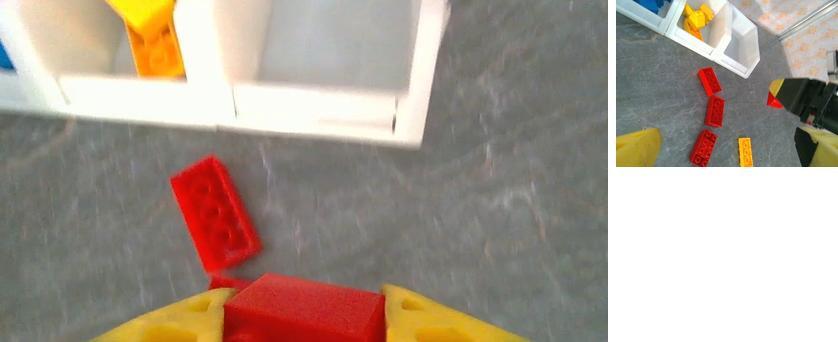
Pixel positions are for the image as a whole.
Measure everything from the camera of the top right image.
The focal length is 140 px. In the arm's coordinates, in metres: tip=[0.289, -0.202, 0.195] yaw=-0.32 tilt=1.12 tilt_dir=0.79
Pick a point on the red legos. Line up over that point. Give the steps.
Red legos: at (715, 110)
Going straight down, the gripper lands at: (650, 147)
Gap right in the picture ~ 0.111 m
Gap up in the picture ~ 0.077 m
Picture right, in the arm's axes = (cos(yaw), sin(yaw)) = (cos(-0.32), sin(-0.32)) = (0.949, -0.315)
Picture up, in the arm's axes = (-sin(yaw), cos(yaw)) = (0.315, 0.949)
Move = gap right * picture right + gap up * picture up = 0.111 * (0.949, -0.315) + 0.077 * (0.315, 0.949) = (0.130, 0.038) m
New position = tip + move = (0.289, -0.202) + (0.130, 0.038) = (0.419, -0.164) m
Distance to move = sqrt(0.130**2 + 0.038**2) = 0.135 m
Lined up before moving (within 0.02 m)? 0.135 >= 0.02, so no
